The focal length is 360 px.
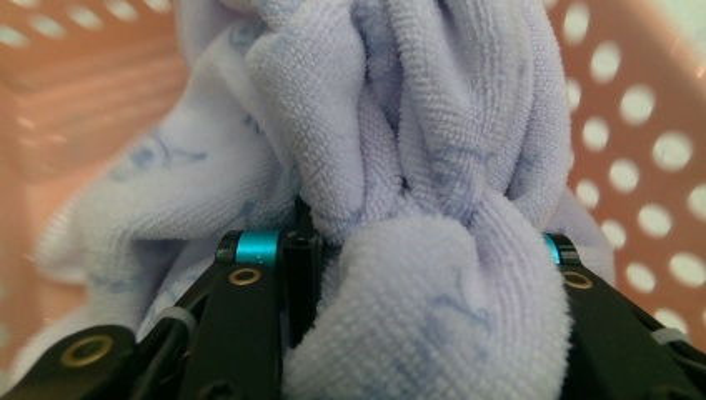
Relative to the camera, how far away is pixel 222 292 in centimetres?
6.8

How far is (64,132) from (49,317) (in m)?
0.08

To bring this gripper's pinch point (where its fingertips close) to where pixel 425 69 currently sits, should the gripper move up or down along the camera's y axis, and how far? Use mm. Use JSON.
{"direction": "up", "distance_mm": 34}

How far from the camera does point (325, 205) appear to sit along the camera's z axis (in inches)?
3.07

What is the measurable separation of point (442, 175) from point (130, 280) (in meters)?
0.09

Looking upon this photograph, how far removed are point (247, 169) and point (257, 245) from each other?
23mm

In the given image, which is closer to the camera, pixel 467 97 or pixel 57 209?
pixel 467 97

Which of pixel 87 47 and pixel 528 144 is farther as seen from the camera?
pixel 87 47

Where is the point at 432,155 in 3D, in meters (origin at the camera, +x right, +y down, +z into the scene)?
(0.016, -0.009, 0.075)

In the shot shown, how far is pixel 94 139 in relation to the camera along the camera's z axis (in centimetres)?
16.6

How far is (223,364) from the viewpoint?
0.171ft

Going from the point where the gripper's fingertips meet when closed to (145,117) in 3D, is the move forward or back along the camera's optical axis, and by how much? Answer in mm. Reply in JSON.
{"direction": "forward", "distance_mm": 57}

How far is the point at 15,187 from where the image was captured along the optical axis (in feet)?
0.49

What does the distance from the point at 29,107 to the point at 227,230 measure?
14.6 cm

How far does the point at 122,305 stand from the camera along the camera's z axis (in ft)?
0.32

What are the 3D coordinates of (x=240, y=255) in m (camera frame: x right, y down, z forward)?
(-0.025, 0.013, 0.081)

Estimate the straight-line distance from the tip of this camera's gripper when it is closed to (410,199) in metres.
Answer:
0.04

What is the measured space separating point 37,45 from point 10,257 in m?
0.09

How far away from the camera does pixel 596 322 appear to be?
2.43 inches

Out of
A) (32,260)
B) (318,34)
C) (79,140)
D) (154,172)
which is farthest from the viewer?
(79,140)

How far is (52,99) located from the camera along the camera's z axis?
0.17 m

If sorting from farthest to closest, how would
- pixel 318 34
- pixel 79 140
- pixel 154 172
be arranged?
pixel 79 140, pixel 154 172, pixel 318 34

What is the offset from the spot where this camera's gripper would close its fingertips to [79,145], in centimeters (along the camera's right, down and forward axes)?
(-13.5, -3.2, 5.1)

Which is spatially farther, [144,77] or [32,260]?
[144,77]

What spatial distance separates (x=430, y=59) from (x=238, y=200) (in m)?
0.06

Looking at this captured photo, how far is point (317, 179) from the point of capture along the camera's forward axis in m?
0.08

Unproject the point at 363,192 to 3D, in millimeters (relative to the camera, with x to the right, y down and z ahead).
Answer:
(2, -2, 80)
